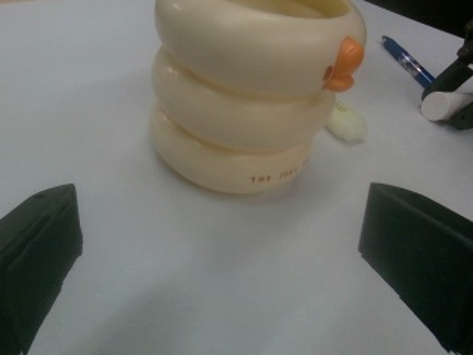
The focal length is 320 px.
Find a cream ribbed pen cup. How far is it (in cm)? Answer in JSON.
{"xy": [257, 59], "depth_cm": 12.8}
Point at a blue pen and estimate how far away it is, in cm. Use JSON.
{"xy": [396, 51], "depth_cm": 37.2}
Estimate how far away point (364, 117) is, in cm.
27.5
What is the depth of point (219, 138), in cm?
15.7
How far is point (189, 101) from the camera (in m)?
0.15
